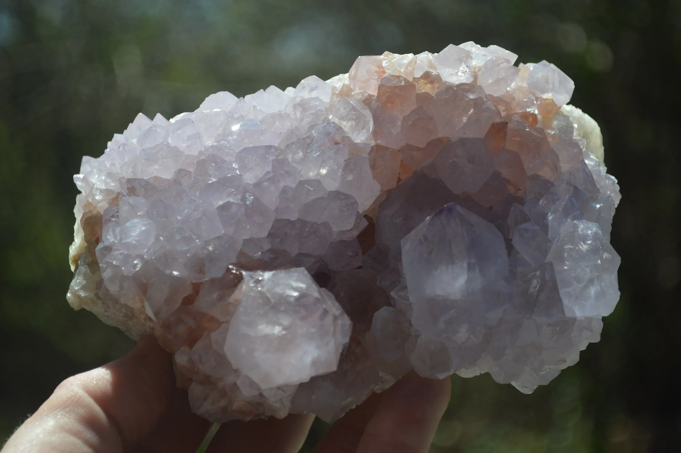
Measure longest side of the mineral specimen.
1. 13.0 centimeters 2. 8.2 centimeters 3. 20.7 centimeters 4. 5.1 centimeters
1. 13.0 centimeters

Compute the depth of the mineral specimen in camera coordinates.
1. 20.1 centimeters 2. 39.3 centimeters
1. 20.1 centimeters

